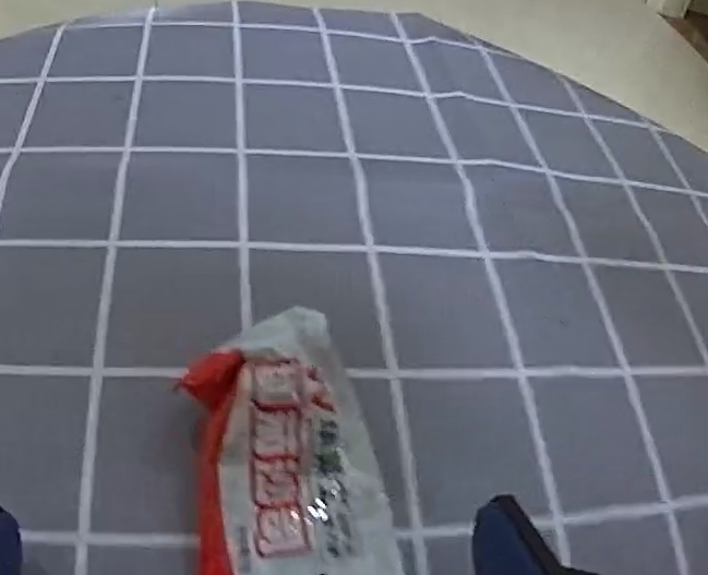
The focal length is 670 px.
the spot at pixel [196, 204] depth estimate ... 17 cm
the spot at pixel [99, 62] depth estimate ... 20 cm
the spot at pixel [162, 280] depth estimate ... 15 cm
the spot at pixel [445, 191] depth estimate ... 19 cm
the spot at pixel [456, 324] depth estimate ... 16 cm
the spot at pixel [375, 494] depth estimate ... 12 cm
